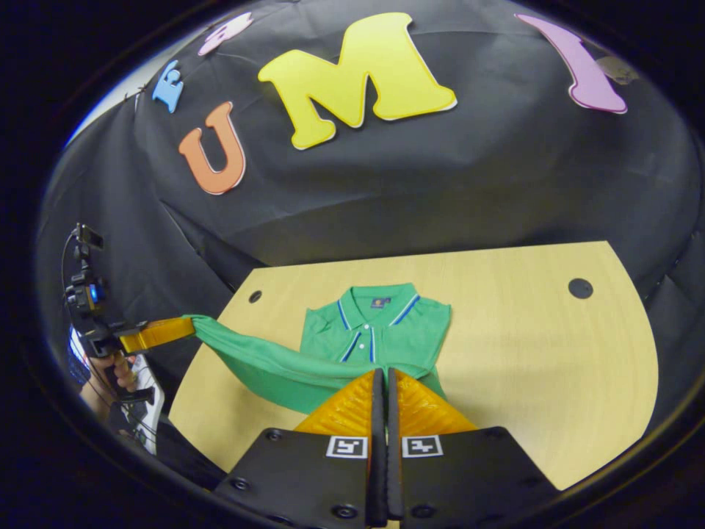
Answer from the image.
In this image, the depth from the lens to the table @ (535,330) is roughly 11.3 inches.
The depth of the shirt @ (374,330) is 16.9 inches.
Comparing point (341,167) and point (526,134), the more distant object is point (341,167).
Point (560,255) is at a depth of 14.6 inches.
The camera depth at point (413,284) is 19.0 inches.
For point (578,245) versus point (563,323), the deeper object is point (578,245).
